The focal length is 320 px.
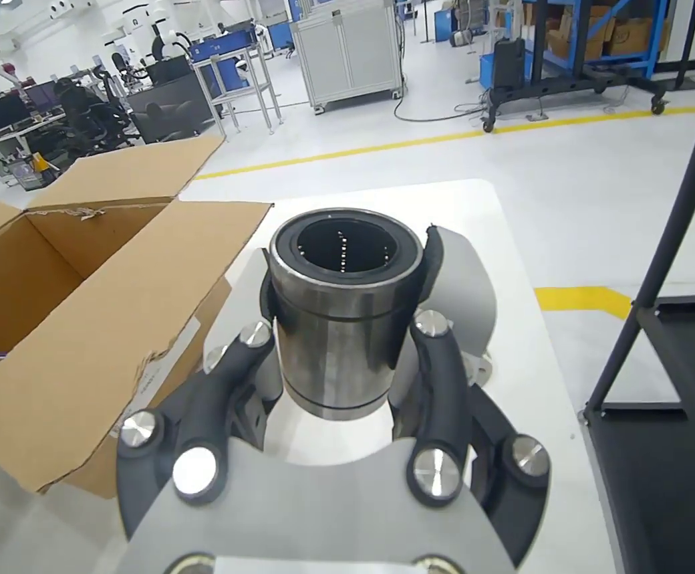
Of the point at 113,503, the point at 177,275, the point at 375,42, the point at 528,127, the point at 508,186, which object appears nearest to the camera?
the point at 177,275

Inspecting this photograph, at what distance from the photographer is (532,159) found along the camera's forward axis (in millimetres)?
1714

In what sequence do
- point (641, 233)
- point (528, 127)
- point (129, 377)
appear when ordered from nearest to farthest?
point (129, 377) → point (641, 233) → point (528, 127)

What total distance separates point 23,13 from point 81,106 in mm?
3161

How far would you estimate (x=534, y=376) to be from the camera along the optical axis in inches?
11.31

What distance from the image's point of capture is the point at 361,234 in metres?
0.117

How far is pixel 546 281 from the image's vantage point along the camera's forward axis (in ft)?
3.714

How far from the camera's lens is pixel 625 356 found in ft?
2.041

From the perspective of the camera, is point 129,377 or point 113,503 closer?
point 129,377

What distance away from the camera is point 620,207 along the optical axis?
130.3 cm

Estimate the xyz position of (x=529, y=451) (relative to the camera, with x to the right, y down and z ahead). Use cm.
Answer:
(3.9, 3.5, 7.1)

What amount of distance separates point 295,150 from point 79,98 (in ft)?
10.983

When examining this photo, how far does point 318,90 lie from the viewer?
309.5 cm

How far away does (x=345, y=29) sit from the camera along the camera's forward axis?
2.728 metres

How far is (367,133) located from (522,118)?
115.9cm

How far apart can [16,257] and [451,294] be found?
56.1cm

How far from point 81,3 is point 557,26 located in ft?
22.671

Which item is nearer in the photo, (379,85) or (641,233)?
(641,233)

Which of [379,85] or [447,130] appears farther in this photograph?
[379,85]

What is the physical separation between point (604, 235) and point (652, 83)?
1.540 meters

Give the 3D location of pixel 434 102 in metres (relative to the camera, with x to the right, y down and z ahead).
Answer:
(0.786, -1.695, 2.780)

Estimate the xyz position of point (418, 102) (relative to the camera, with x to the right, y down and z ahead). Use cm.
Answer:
(66.4, -176.9, 289.8)

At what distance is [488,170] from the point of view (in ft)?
5.652
